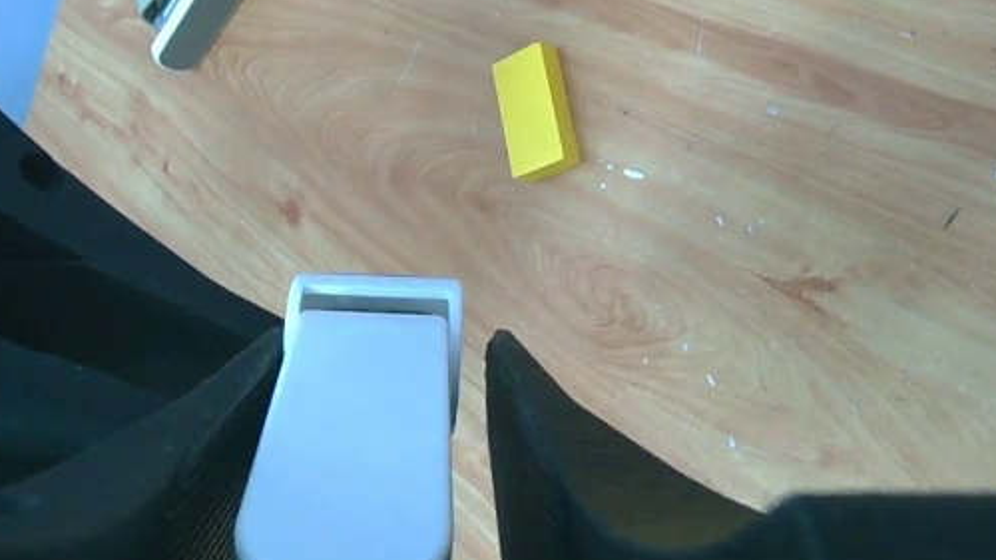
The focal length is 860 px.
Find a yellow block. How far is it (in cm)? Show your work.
Position in the image: (532, 110)
Opposite edges: (521, 49), (549, 177)
Span in pixels = sqrt((549 - 521)^2 + (177 - 49)^2) = 131 px
True span ≈ 5.3 cm
Depth = focal length * true span / span in pixels = 860 * 5.3 / 131 = 34.8 cm
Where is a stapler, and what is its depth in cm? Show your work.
Position in the image: (355, 501)
Opposite edges: (243, 491), (450, 501)
Span in pixels = sqrt((450 - 243)^2 + (501 - 491)^2) = 207 px
True span ≈ 2.1 cm
Depth = focal length * true span / span in pixels = 860 * 2.1 / 207 = 8.7 cm
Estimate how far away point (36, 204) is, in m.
0.158
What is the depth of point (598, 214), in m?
0.328
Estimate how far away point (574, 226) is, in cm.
33.5
